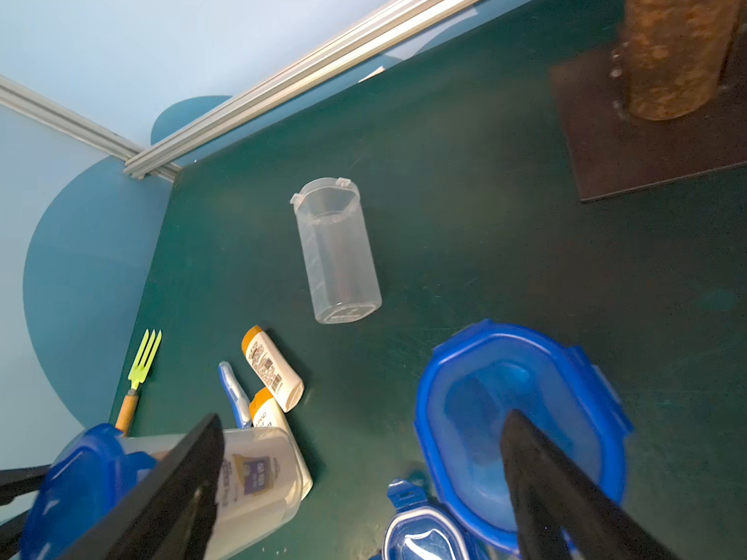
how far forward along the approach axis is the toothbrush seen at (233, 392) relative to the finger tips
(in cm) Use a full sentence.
Counting only the direction the gripper points, the toothbrush seen at (233, 392) is ahead of the jaw tips by 25.8cm.

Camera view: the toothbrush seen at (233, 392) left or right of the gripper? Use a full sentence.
Compared with the jaws, the toothbrush seen at (233, 392) is off to the left.

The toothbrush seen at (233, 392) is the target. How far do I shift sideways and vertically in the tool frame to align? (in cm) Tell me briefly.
Move 16.9cm left and 28.0cm down.

